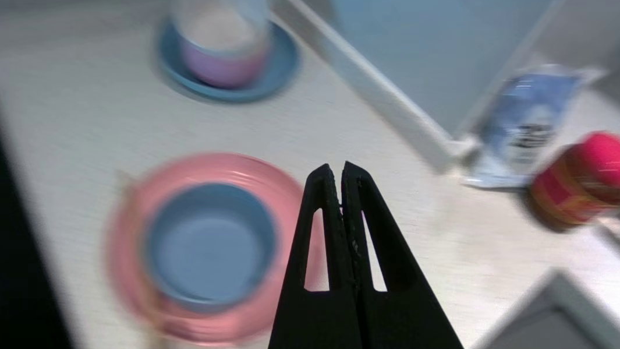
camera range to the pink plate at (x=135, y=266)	31.5 cm
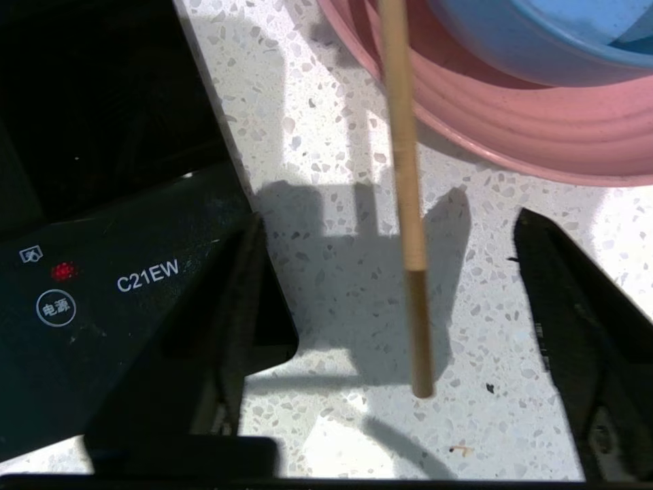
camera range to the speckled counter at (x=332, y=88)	14.3 cm
